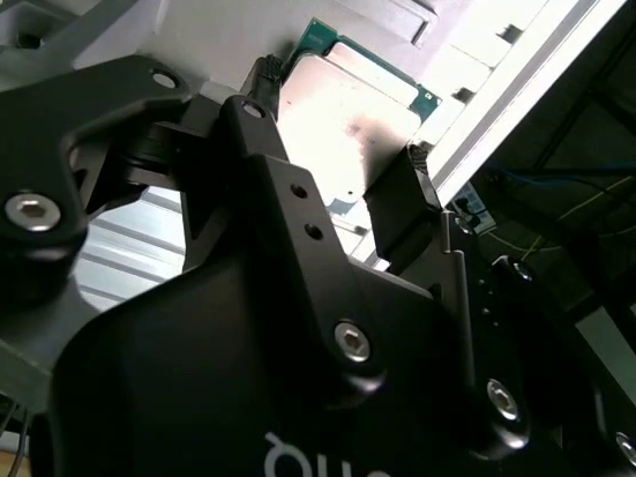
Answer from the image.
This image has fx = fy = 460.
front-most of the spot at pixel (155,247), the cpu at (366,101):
cpu at (366,101)
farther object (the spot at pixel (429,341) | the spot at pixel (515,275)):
spot at pixel (515,275)
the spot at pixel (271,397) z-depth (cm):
6.5
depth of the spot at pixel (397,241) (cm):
14.8
